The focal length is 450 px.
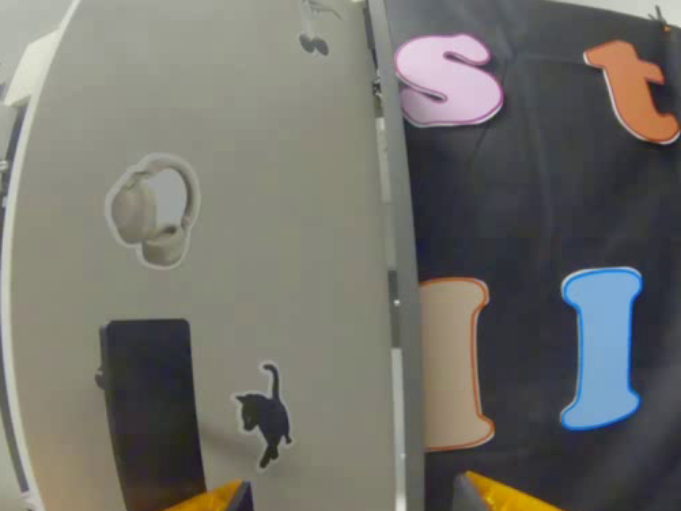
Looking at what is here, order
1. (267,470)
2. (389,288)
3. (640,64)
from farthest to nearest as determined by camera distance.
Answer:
(640,64) > (389,288) > (267,470)

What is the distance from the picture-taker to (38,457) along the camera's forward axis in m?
0.09

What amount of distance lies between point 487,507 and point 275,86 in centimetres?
24.9

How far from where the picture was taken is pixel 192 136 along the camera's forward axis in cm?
17.6

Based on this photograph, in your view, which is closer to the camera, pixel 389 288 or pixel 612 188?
pixel 389 288

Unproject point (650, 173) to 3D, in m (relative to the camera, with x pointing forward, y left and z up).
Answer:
(0.645, -0.566, 0.191)

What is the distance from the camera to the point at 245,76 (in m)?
0.21

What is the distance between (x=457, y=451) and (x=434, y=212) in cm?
45.1

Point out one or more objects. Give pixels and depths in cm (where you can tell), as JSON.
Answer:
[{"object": "black handle", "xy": [148, 415]}, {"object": "small black cat sticker", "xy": [265, 415], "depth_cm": 19.1}]

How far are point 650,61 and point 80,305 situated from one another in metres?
1.07

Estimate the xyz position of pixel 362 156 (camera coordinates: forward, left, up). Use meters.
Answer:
(0.312, -0.016, 0.082)

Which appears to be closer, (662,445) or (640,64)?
(662,445)

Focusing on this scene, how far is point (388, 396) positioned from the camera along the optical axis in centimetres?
29.7

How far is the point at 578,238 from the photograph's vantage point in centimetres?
65.3

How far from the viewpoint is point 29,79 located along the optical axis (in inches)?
18.06

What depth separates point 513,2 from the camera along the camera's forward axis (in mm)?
745

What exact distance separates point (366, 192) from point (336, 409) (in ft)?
0.56

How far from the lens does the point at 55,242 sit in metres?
0.12
